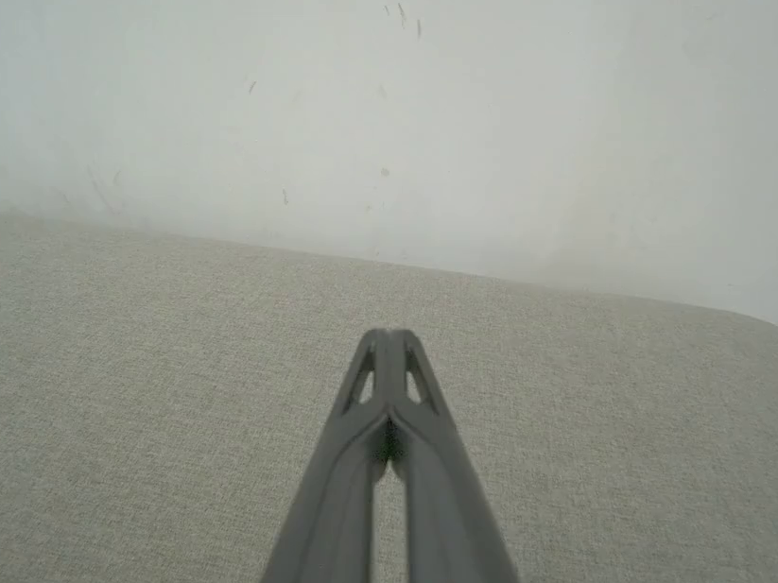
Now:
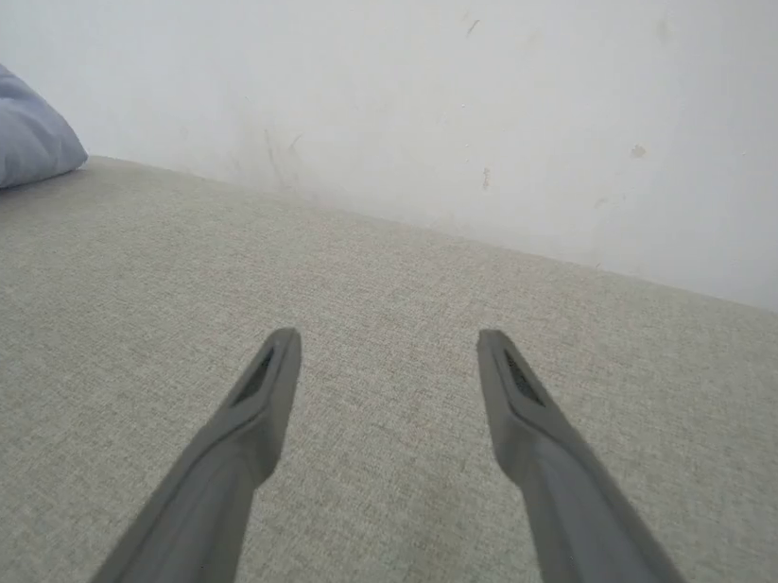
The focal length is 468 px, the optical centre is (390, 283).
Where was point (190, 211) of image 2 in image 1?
[32, 251]
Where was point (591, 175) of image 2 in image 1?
[358, 189]
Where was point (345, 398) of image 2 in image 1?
[174, 362]
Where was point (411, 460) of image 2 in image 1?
[215, 386]
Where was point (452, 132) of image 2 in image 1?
[252, 163]
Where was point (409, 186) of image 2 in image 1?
[226, 206]
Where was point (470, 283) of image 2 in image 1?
[261, 281]
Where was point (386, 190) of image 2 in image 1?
[207, 210]
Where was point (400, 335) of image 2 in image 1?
[210, 321]
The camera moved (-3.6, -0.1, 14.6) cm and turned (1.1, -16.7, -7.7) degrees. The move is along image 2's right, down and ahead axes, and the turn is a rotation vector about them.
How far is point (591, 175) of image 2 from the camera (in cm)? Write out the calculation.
Same point in image 1: (358, 189)
Lens distortion: small
Without the rotation = (358, 189) rotated by (-1.1, 16.7, 7.7) degrees = (508, 202)
Shift in x = 508 - 591 = -83 px
Pixels from centre = 508 - 390 = 118 px
Depth = (focal length * move right - pixels from centre * move ahead) / shift = (468 * (-3.6) - 118 * 14.6) / (-83) = (-1684.8 - 1722.8) / (-83) = -3407.6 / (-83) = 41.1 cm
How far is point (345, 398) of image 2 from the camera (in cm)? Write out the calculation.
Same point in image 1: (174, 362)
Lens distortion: small
Without the rotation = (174, 362) rotated by (-1.1, 16.7, 7.7) degrees = (315, 346)
Shift in y = 346 - 398 = -52 px
Pixels from centre = 346 - 283 = 63 px
Depth = (focal length * move down - pixels from centre * move ahead) / shift = (468 * (-0.1) - 63 * 14.6) / (-52) = (-46.8 - 919.8) / (-52) = -966.6 / (-52) = 18.6 cm
